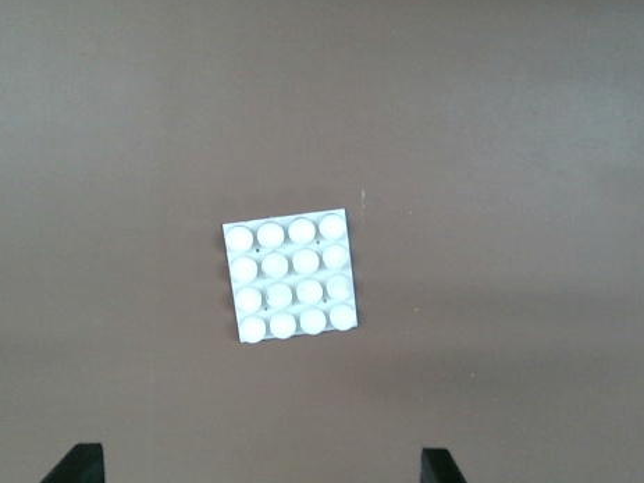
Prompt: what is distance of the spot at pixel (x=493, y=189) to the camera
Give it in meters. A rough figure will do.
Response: around 0.58 m

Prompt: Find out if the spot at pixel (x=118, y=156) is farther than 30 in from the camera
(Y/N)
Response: N

